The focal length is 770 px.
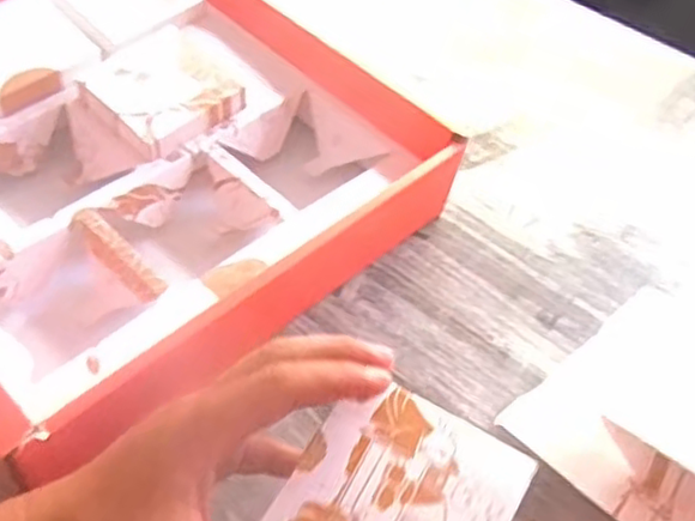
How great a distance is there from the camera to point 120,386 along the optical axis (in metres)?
0.375

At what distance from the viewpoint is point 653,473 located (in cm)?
41.1

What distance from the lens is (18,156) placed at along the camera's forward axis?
0.522m

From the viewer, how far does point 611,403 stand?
427mm

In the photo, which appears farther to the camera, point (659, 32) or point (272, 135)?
point (659, 32)

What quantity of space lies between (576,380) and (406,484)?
15.8 cm

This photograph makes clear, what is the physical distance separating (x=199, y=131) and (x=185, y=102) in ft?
0.071

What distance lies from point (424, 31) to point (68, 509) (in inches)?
21.44

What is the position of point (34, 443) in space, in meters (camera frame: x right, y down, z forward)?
(-0.146, 0.085, 0.341)

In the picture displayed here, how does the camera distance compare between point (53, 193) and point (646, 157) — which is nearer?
point (53, 193)

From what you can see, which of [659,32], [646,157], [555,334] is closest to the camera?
[555,334]

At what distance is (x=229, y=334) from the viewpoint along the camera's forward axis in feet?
1.376

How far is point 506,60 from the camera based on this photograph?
2.276 feet

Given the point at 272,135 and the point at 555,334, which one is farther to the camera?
the point at 272,135

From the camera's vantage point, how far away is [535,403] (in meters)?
0.445

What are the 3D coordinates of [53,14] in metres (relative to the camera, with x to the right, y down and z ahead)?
(-0.224, -0.187, 0.574)

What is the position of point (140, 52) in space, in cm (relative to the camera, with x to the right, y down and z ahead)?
(-15.2, -15.2, 55.7)

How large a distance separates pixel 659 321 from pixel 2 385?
351 millimetres

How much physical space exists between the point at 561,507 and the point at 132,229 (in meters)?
0.309

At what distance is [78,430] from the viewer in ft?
1.182

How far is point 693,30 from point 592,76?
0.634 meters

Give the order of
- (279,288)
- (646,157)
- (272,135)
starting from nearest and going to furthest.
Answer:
(279,288), (272,135), (646,157)

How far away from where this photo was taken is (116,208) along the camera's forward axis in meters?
0.486
